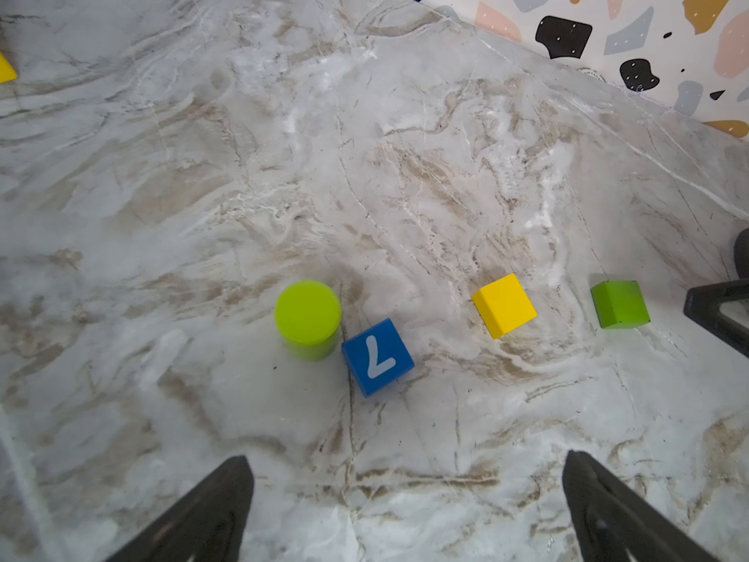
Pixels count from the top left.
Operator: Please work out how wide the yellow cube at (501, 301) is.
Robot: My estimate is 3.2 cm.
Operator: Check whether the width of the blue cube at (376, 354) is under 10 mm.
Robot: no
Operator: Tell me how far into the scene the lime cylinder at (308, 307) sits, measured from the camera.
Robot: That's 14.8 cm.
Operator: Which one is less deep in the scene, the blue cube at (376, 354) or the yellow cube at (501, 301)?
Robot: The blue cube is in front.
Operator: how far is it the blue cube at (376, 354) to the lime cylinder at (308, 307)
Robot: Approximately 4.4 cm.
